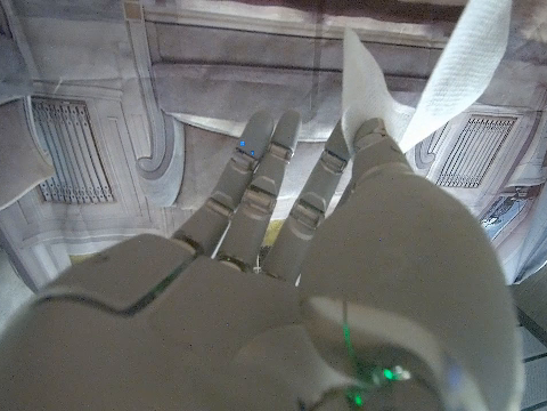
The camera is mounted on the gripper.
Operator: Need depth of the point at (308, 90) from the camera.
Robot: 49.5 centimetres
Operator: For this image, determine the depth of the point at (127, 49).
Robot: 43.4 centimetres
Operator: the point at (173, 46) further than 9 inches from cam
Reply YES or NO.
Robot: YES
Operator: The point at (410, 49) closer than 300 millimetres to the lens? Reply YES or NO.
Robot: NO
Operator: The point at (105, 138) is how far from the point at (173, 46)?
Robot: 20.3 centimetres
